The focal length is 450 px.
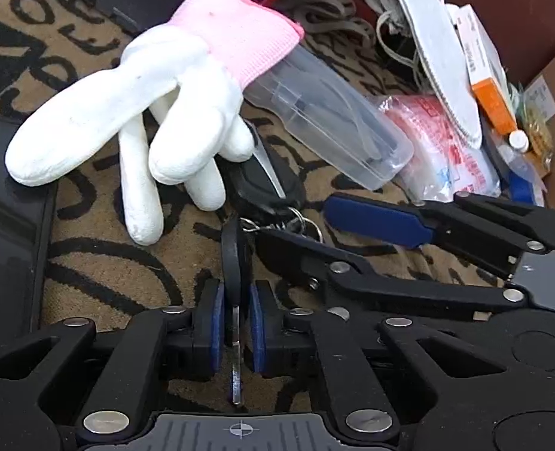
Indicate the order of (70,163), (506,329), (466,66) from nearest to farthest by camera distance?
(506,329) → (70,163) → (466,66)

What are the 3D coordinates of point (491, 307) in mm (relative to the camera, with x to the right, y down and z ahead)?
(69, 27, 131)

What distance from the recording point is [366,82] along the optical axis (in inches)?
13.15

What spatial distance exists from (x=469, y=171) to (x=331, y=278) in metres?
0.20

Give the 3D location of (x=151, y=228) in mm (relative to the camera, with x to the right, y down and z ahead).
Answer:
(-44, 1, 154)

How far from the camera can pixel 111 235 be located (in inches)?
6.20

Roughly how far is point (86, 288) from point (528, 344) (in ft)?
0.47

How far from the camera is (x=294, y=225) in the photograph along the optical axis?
7.97 inches

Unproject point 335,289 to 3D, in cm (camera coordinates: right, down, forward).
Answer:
(1.9, 2.1, 14.7)

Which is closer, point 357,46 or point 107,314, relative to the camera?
point 107,314

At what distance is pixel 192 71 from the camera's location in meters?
0.18

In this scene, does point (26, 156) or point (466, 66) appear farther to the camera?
point (466, 66)

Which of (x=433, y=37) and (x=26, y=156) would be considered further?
(x=433, y=37)

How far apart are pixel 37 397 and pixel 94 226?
0.10 meters

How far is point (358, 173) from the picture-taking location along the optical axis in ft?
0.83

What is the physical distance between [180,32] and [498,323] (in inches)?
7.25

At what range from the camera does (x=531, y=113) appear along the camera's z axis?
1.315 feet

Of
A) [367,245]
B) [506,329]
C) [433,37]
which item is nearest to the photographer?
[506,329]

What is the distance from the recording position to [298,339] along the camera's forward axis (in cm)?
9.9

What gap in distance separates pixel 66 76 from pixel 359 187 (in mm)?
168

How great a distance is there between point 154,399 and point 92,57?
0.18m

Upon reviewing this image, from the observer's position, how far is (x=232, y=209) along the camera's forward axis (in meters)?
0.20

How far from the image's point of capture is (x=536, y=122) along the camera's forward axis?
0.40 metres
